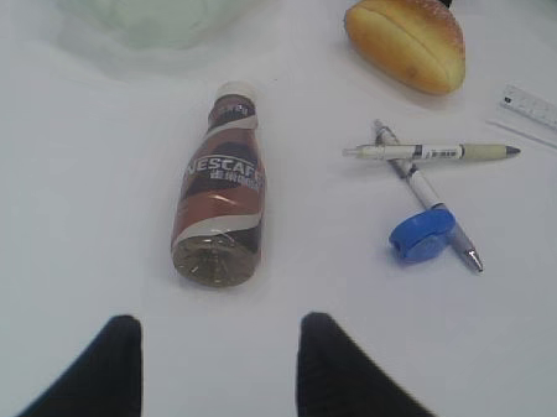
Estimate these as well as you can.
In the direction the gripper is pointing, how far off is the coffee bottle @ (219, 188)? Around 26.1cm to go.
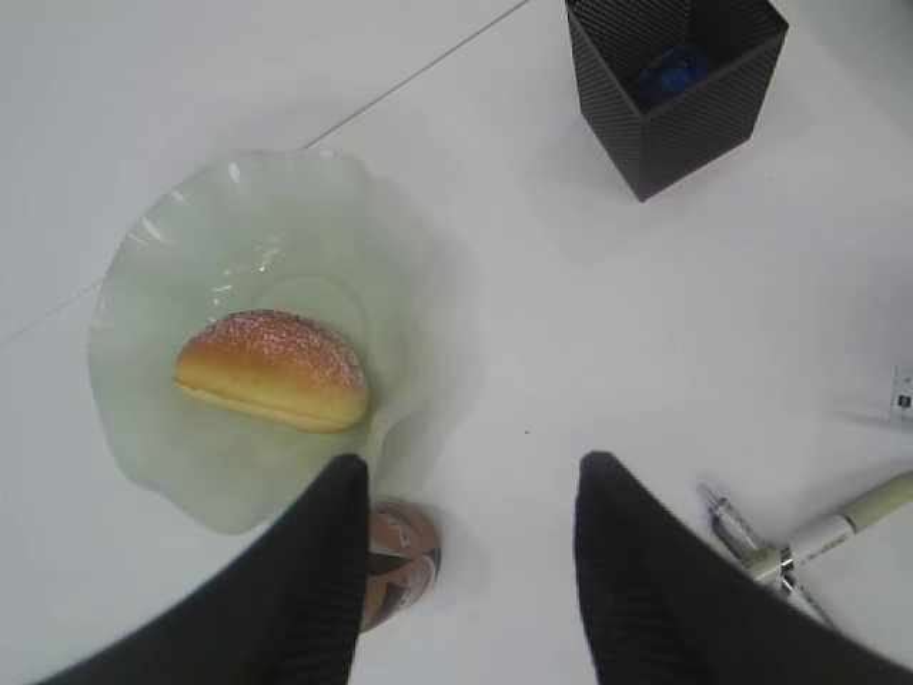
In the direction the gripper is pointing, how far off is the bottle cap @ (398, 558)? Around 16.4cm to go.
